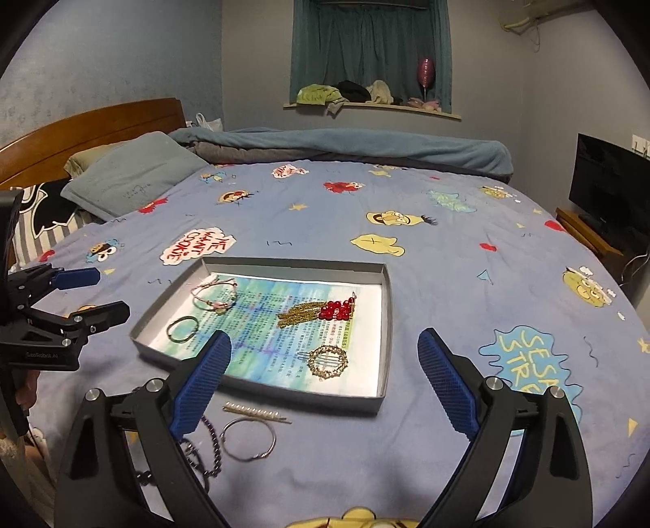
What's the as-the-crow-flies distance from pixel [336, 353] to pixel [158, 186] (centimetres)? 95.9 cm
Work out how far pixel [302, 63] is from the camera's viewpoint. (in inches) 68.5 in
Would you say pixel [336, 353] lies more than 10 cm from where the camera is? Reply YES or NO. YES
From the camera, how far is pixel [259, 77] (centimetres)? 179.5 cm
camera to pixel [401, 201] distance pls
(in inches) 25.1 in
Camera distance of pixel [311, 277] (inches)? 13.9 in
